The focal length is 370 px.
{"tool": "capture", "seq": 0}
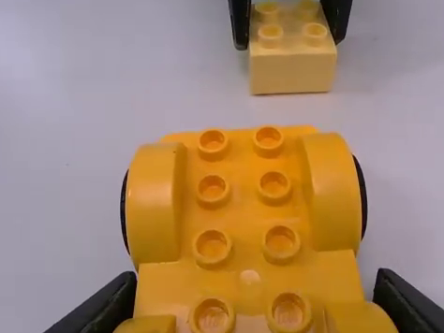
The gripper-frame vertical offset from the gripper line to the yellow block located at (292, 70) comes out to 4 centimeters up.
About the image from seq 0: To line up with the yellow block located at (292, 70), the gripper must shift right.
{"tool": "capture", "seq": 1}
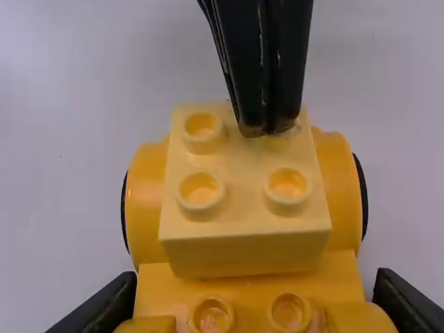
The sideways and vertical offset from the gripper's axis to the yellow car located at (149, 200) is 2 centimeters to the left and 3 centimeters up.
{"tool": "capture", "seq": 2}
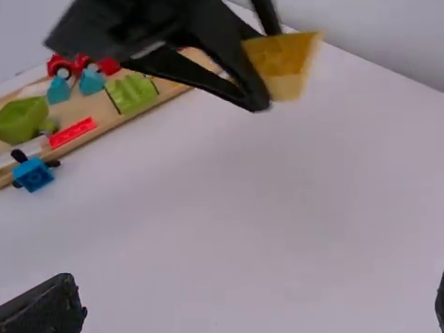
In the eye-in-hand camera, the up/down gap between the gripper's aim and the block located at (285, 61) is 4 centimeters up.
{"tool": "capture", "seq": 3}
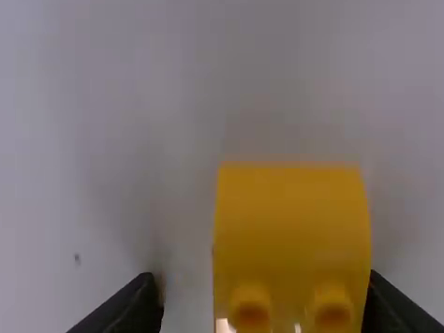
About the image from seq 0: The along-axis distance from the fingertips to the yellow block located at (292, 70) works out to 7 centimeters.
